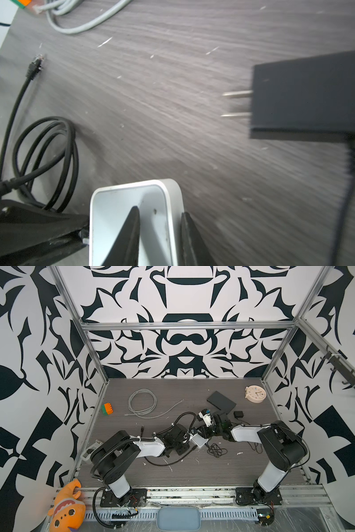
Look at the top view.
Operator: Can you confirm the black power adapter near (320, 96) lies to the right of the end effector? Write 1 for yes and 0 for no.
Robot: 1
